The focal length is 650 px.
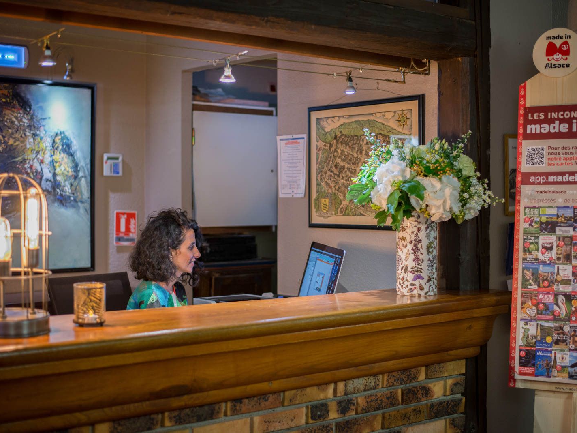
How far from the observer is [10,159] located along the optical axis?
186 inches

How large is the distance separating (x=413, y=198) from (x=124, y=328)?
4.26 feet

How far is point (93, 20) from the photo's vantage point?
7.38 ft

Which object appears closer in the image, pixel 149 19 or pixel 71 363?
pixel 71 363

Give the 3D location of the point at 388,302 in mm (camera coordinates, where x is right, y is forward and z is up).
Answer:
(410, 2659, -352)

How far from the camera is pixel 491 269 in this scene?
11.0 feet

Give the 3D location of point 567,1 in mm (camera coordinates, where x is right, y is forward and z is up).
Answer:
(1534, 3543, 1180)

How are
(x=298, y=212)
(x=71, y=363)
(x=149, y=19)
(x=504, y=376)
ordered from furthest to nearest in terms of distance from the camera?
(x=298, y=212) → (x=504, y=376) → (x=149, y=19) → (x=71, y=363)

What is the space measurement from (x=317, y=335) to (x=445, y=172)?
929mm

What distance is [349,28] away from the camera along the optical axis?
2.58 m

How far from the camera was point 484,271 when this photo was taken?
10.1 ft

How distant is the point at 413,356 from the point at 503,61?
1.64 meters

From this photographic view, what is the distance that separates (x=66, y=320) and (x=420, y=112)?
2.11 m

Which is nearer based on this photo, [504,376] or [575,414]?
[575,414]

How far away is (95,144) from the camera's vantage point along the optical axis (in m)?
5.08

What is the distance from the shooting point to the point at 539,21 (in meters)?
3.51

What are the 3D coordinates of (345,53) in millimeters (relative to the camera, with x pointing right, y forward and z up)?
(255, 2905, 730)

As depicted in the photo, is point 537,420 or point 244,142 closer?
point 537,420

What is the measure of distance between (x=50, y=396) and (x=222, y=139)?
4.16 metres

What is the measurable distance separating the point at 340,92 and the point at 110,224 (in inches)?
90.5

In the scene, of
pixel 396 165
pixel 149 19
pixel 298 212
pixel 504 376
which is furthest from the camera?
pixel 298 212

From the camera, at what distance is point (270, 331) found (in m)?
2.20

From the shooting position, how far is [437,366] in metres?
2.87
